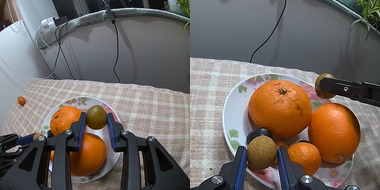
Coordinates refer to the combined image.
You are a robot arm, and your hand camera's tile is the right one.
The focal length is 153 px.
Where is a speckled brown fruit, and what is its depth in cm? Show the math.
Position in the image: (261, 156)
Edges: (262, 135), (262, 169)
Apparent span = 169 − 135 = 34 px
Real span ≈ 2.7 cm
Depth = focal length × real span ÷ apparent span = 153 × 2.7 ÷ 34 = 12.2 cm
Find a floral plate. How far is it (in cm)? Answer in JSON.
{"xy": [227, 117], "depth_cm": 15.4}
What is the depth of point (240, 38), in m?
0.388
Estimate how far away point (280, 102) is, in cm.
15.1
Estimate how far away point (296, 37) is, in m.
0.414
